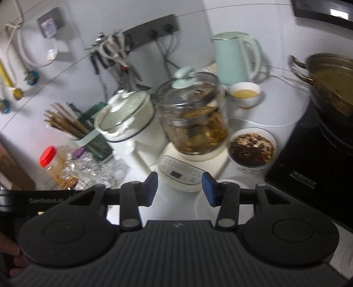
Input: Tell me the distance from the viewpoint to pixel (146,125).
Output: 411 millimeters
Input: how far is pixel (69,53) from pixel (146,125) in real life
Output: 402 millimeters
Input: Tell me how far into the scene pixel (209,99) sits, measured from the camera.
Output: 299 millimeters
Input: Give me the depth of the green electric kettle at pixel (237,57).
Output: 516 millimeters
